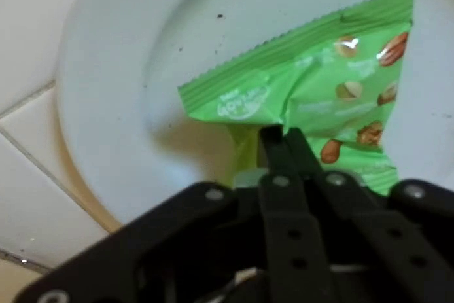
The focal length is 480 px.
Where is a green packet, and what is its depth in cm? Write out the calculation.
Position in the image: (311, 82)
Opposite edges: (207, 71), (397, 88)
Span in pixels = √((397 − 207)² + (88 − 71)²) = 191 px
Physical span ≈ 6.5 cm
Depth = focal length × physical span ÷ span in pixels = 480 × 6.5 ÷ 191 = 16.3 cm
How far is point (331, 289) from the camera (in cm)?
8.0
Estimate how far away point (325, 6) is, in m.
0.18
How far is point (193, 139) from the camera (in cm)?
21.5
